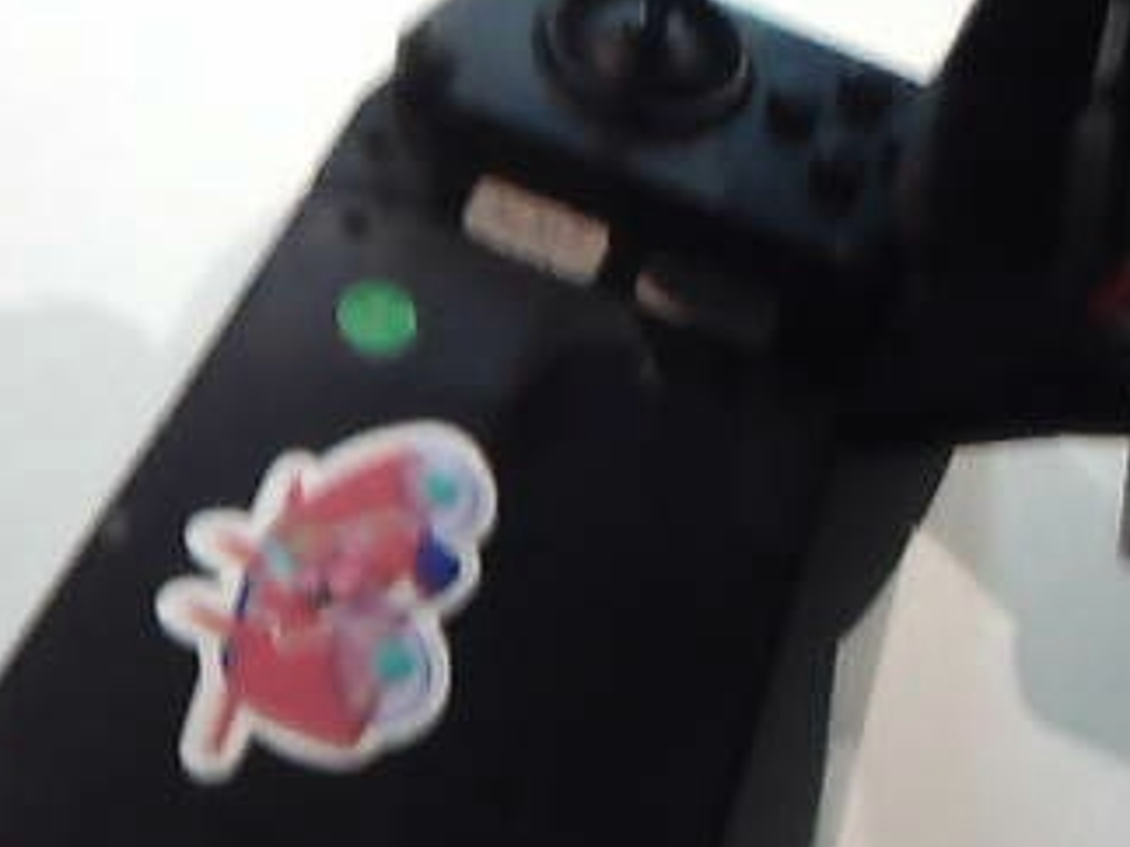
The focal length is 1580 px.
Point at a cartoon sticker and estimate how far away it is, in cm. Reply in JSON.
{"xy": [330, 593], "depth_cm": 18.3}
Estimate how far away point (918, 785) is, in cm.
22.3
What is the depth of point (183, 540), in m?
0.183
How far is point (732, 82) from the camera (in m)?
0.225
